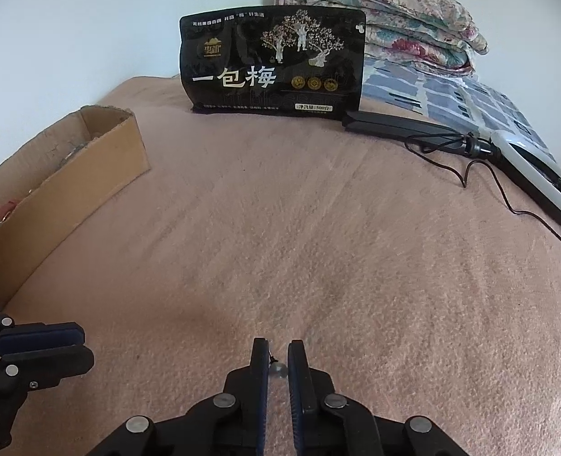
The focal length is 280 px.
Of point (115, 331) and point (454, 131), the one farther from the camera is point (454, 131).
Measured from the camera, point (230, 278) is 169 mm away.
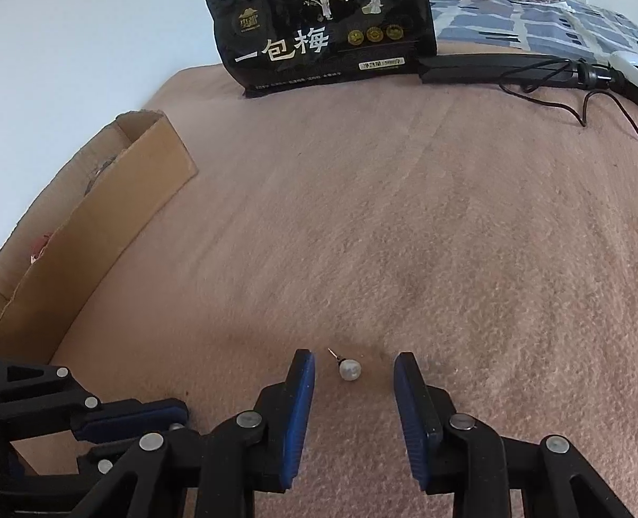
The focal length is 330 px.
Of point (558, 247) and point (464, 178), the one farther from the camera is point (464, 178).
Measured from the camera, point (331, 240) is 174 mm away.
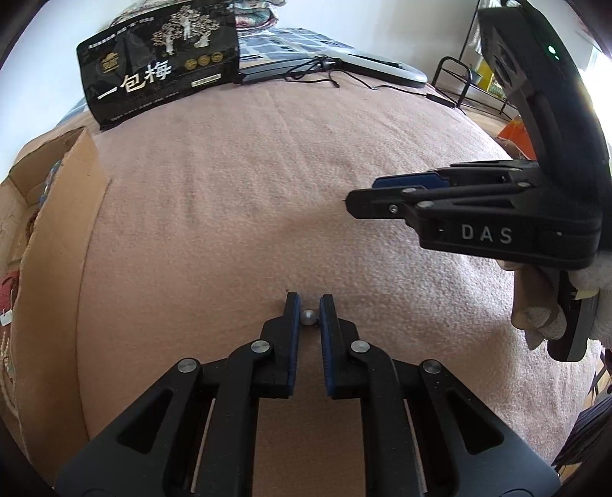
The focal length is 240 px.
Of point (354, 75) and point (140, 163), the one farther from the camera is point (354, 75).
Measured from the camera, point (336, 261) is 140 mm away.
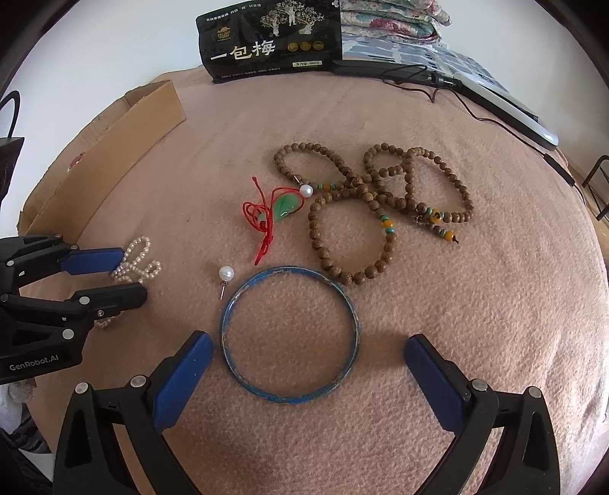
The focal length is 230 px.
Of point (184, 238) and point (188, 372), the one farther from the camera is point (184, 238).
Measured from the camera, point (224, 100) is 246 mm away.
